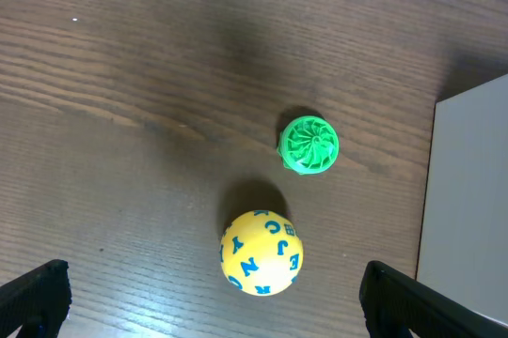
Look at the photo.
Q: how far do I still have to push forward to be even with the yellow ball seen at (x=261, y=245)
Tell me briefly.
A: That'd be 102mm.
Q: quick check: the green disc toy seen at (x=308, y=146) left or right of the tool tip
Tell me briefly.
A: The green disc toy seen at (x=308, y=146)? right.
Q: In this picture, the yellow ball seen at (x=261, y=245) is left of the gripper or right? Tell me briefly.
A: right
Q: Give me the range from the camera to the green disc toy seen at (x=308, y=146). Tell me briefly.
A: The green disc toy seen at (x=308, y=146) sits about 265mm away.
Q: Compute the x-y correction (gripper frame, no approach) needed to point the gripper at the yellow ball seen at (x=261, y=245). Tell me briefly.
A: The gripper should go 37mm to the right and 73mm down.
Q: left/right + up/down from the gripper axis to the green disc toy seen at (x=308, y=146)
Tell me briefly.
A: You'd move 84mm to the right and 27mm down.
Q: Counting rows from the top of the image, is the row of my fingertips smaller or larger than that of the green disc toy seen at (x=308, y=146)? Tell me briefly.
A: The row number is larger for the fingertips.
